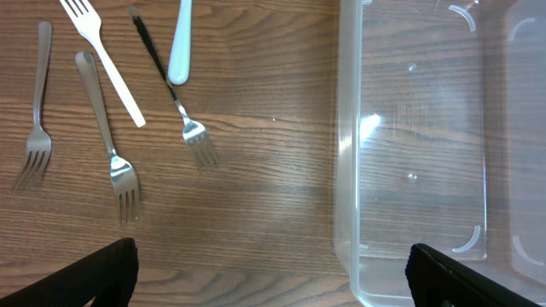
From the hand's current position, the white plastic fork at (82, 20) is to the left.
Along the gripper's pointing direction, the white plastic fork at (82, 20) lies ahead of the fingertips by 26 centimetres.
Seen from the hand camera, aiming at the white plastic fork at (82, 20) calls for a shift up.
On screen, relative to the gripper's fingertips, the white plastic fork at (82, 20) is higher.
